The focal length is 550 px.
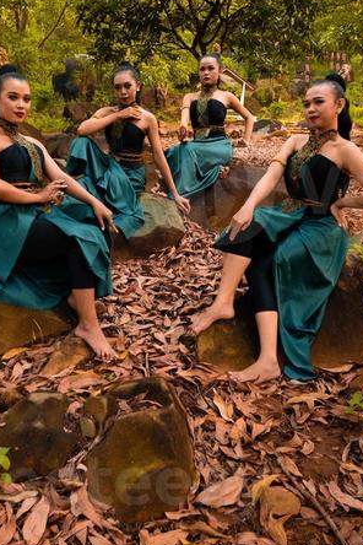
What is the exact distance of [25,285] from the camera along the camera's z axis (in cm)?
408

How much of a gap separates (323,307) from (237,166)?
395 centimetres

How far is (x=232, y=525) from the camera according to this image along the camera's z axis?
2.83 m

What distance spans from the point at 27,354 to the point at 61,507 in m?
1.41

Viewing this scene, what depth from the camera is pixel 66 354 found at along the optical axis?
3.94 meters

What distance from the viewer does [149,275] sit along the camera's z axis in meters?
5.35

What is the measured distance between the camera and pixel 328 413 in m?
3.62

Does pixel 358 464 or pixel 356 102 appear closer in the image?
pixel 358 464

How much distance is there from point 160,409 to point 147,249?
301 centimetres

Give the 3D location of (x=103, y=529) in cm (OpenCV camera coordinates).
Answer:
(-39, 121, 275)

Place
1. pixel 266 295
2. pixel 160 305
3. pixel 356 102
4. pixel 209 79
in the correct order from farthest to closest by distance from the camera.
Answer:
pixel 356 102 → pixel 209 79 → pixel 160 305 → pixel 266 295

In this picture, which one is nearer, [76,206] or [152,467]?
[152,467]

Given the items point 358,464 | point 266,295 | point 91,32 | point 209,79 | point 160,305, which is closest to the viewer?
point 358,464

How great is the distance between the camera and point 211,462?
3.18 meters

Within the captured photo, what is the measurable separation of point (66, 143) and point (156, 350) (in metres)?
8.38

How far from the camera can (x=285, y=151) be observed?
4190 millimetres

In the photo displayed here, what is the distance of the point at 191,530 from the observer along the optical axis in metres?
2.77

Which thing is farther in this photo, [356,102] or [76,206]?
[356,102]

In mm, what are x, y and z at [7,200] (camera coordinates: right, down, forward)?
(-1258, -524, 3790)

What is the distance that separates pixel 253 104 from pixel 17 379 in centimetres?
2496

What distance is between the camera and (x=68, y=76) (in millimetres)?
23250

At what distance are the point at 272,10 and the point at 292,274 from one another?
7567 millimetres

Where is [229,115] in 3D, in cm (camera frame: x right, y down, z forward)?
(213, -719, 2467)
